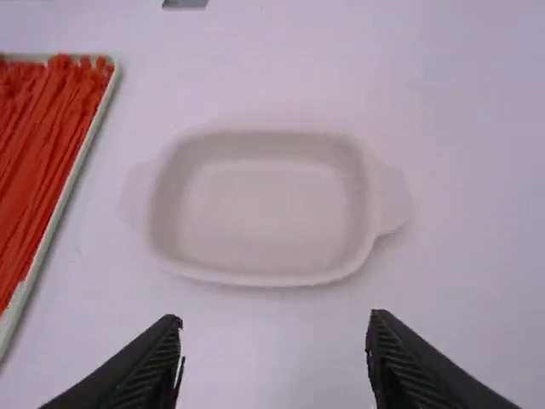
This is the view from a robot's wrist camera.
(1) Can you tell how far the spot at pixel (70,139) is from the camera? Roughly is fine. Don't use digits.
Solution: thirty-six centimetres
(2) Depth estimate for the white handled dish at pixel (265,213), please. Roughly is fine. Don't use digits.
Solution: thirty-one centimetres
(3) how far behind the spot at pixel (483,175), depth-wise, is the spot at pixel (86,123)? Roughly is fine. Don't use digits.
Solution: six centimetres
